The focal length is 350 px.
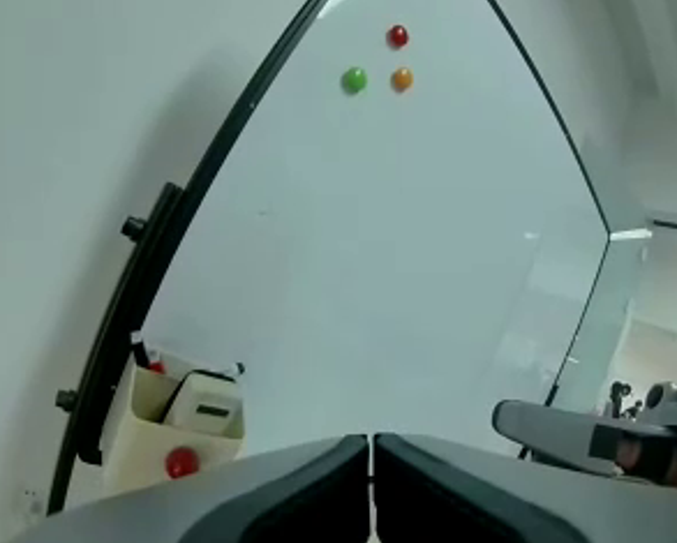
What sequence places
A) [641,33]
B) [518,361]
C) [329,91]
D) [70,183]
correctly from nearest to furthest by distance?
1. [329,91]
2. [70,183]
3. [518,361]
4. [641,33]

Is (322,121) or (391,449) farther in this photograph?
(322,121)

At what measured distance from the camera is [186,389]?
0.953 feet

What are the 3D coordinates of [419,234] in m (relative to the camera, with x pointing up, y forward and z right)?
(0.057, 0.525, 0.124)

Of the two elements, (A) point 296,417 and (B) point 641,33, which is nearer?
(A) point 296,417

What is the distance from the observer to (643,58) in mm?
1721

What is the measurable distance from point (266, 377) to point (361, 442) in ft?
1.182

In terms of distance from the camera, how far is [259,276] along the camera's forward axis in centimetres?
40.3

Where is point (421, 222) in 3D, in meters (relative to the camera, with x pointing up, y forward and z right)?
(0.075, 0.523, 0.128)

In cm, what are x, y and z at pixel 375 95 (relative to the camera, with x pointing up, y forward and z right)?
(23.4, 43.2, 4.7)

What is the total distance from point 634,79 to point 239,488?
328.7cm

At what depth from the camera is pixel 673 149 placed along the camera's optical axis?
5.645ft

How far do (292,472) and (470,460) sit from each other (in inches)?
1.86

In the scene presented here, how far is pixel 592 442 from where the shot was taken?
15.2cm

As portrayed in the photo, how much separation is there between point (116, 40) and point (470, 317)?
867 millimetres

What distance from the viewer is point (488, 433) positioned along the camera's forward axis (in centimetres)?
81.4

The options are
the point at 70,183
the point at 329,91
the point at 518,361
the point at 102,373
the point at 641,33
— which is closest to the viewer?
the point at 102,373

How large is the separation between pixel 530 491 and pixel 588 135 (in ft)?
7.074

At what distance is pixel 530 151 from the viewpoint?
653mm

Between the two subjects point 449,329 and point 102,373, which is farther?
point 449,329

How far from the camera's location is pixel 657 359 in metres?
1.709

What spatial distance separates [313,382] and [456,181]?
1.277 ft

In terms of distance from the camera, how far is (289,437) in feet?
1.552
